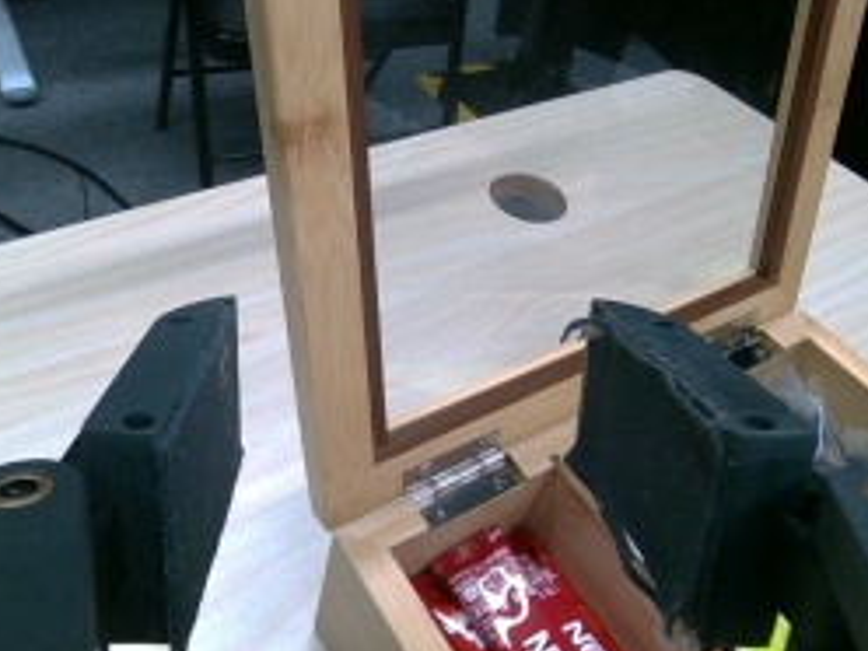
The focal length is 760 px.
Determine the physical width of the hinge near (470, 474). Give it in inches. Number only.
0.7
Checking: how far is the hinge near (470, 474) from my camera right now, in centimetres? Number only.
24.6
